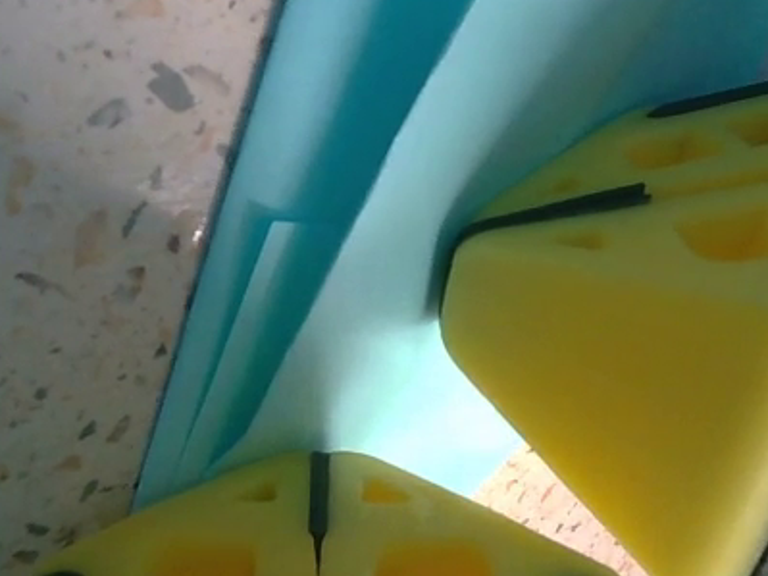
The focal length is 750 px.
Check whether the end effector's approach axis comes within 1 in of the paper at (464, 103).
no
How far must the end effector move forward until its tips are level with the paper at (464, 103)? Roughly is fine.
Along where the gripper points, the separation between its tips and the paper at (464, 103) is 0.01 m.
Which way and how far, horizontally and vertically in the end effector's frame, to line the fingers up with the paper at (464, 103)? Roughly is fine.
In the tool frame, pointing the fingers straight at the paper at (464, 103) calls for a shift of 0.02 m right and 0.05 m up.
